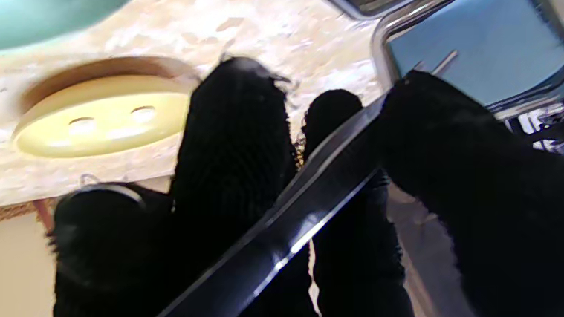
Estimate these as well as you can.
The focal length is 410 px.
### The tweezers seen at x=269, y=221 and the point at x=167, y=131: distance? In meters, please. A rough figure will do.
That's roughly 0.20 meters.

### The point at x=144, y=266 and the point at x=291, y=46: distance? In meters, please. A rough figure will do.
That's roughly 0.19 meters.

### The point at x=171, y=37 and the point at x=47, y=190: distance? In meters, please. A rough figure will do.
That's roughly 0.31 meters.

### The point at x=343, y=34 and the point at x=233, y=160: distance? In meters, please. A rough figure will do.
That's roughly 0.18 meters.

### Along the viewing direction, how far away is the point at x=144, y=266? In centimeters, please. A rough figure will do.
I'd estimate 8 centimeters.

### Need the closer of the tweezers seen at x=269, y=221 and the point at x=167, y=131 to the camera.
I'd say the tweezers seen at x=269, y=221.

